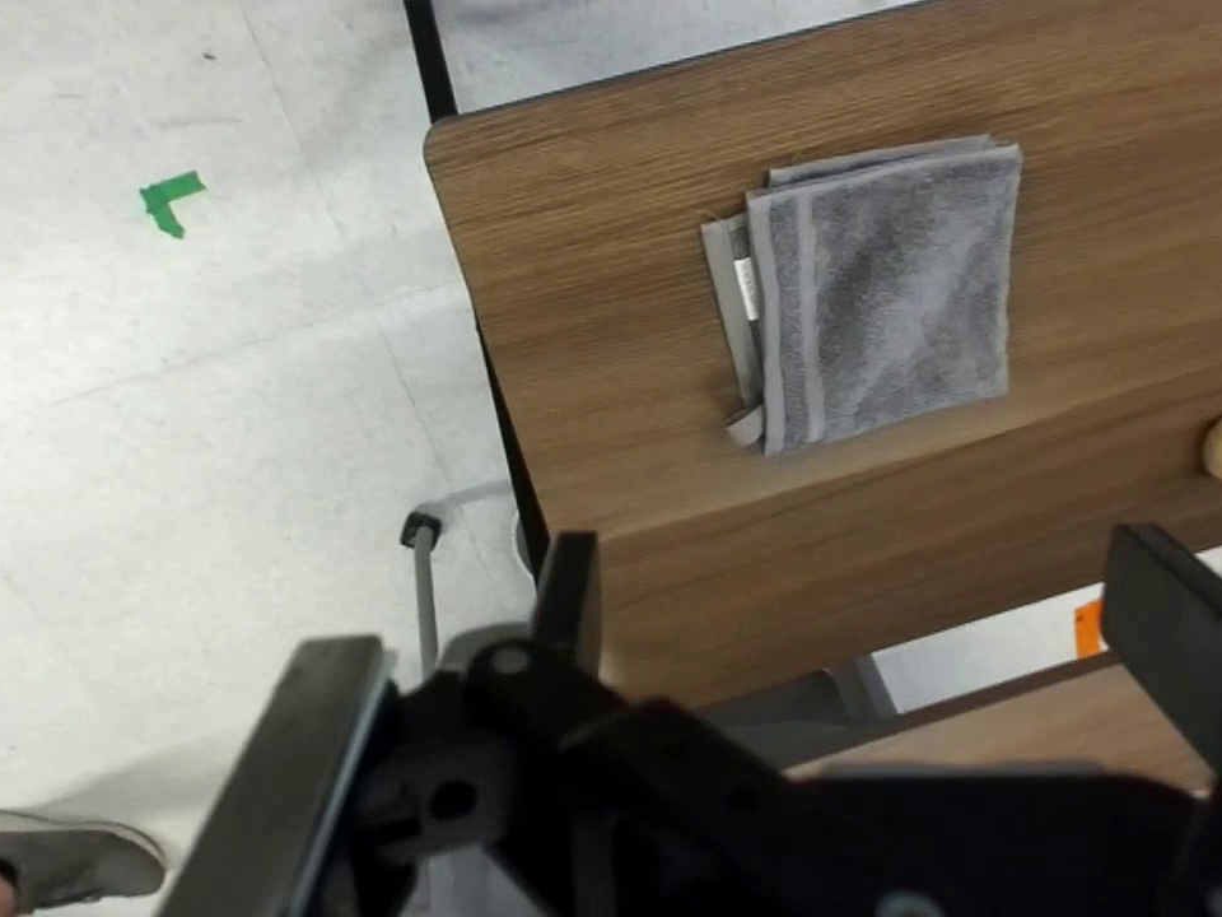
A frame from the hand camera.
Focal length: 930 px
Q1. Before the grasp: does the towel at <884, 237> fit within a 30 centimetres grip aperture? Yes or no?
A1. Yes

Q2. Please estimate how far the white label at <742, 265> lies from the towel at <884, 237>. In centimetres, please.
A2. About 9 centimetres

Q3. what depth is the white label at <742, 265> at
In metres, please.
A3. About 0.57 metres

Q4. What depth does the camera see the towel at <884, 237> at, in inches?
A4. About 22 inches

